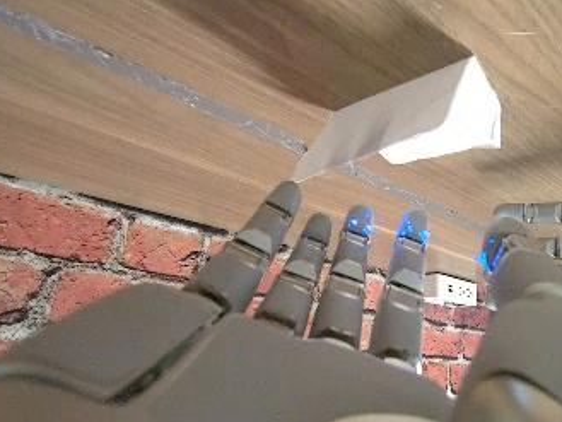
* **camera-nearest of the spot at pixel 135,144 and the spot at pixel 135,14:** the spot at pixel 135,14
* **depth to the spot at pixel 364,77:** 237mm
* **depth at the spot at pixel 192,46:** 244mm
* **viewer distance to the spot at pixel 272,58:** 240mm
